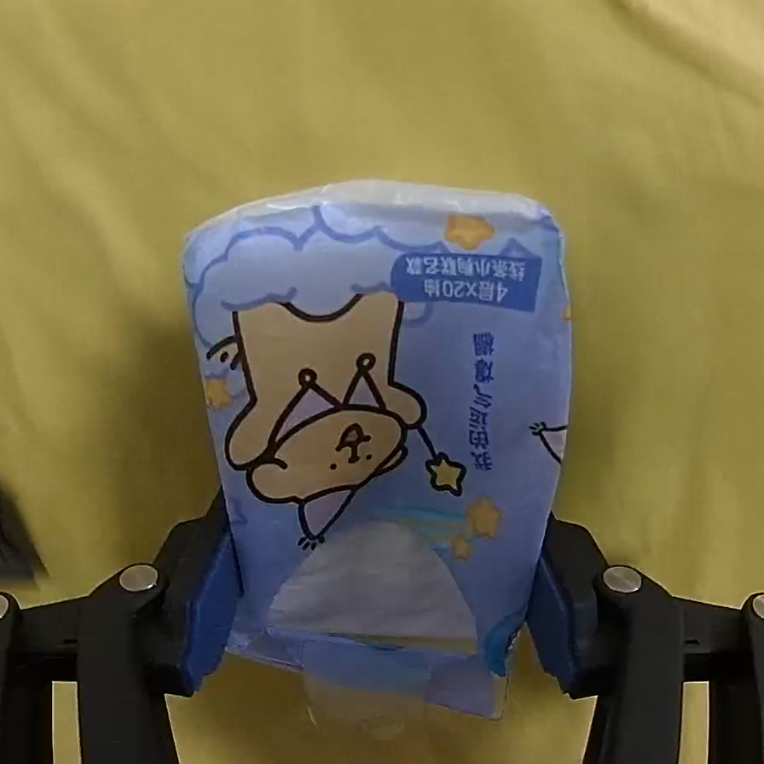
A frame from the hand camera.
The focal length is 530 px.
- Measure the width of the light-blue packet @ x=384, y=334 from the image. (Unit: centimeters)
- 5.7 cm
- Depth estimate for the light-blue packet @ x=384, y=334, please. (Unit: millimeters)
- 77 mm
